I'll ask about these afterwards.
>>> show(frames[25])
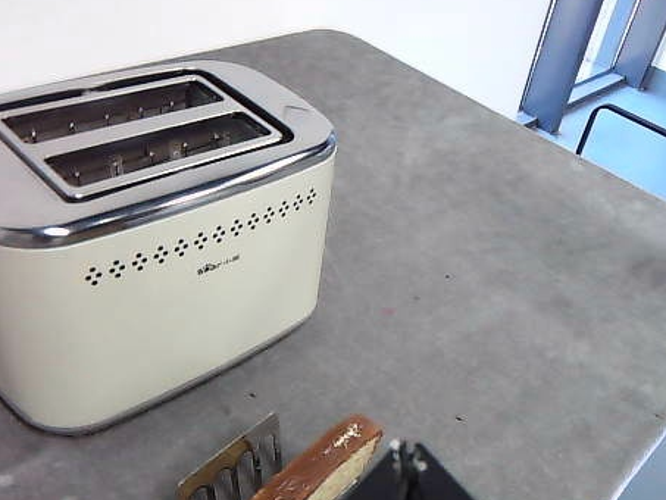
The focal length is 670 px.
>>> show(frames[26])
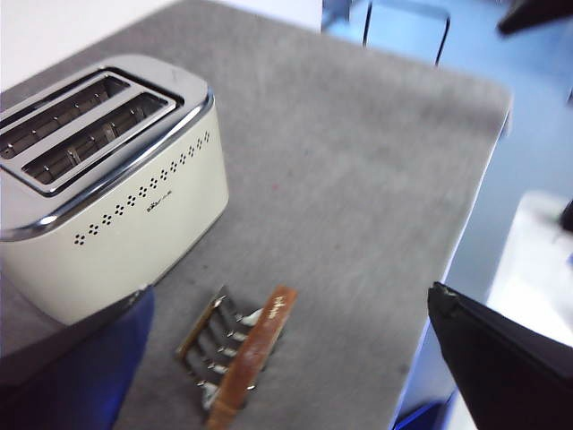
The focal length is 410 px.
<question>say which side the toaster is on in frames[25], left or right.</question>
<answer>left</answer>
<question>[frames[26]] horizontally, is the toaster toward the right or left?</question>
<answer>left</answer>
